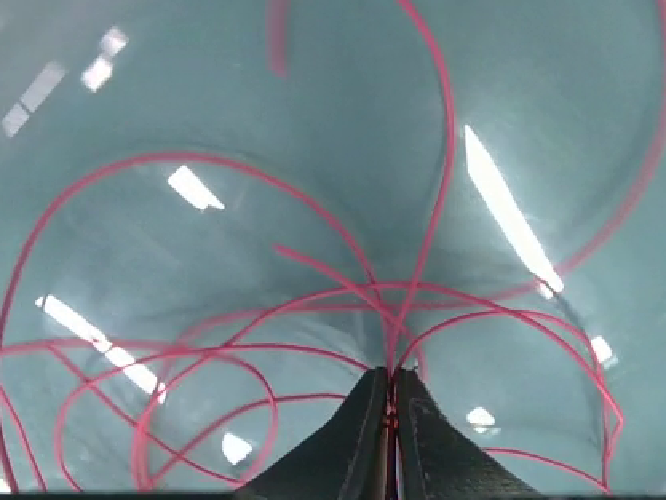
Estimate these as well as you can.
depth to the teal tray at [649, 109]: 12 centimeters
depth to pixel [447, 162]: 13 centimeters
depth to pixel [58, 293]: 15 centimeters
